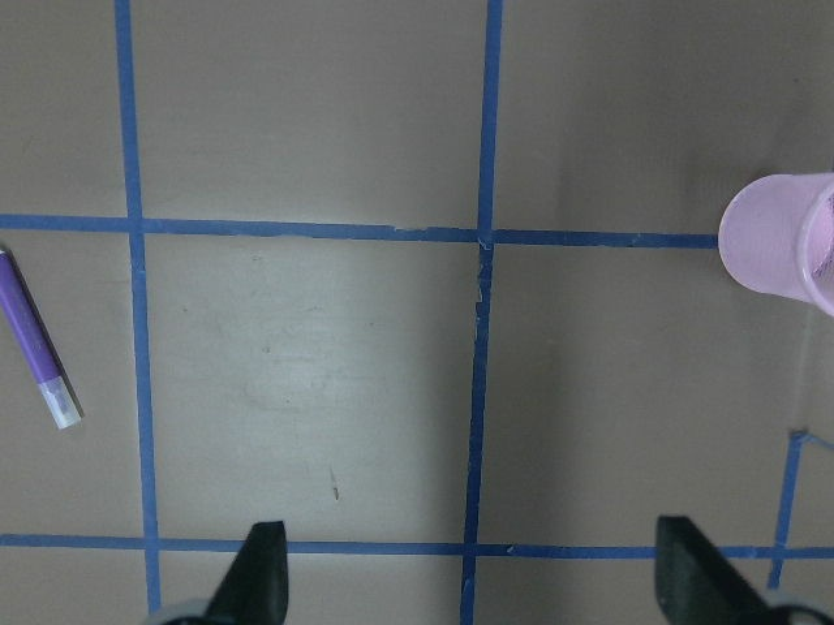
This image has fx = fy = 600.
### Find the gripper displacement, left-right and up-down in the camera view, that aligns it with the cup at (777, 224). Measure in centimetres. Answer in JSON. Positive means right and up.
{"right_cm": 19.4, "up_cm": 8.8}

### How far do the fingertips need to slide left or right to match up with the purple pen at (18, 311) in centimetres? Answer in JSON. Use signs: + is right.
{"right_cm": -29.1}

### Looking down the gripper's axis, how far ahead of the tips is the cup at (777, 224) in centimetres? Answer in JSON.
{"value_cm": 20.4}

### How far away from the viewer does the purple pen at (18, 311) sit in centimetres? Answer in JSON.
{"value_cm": 41.4}

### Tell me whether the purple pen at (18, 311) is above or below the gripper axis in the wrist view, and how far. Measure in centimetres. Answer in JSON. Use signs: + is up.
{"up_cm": 3.0}

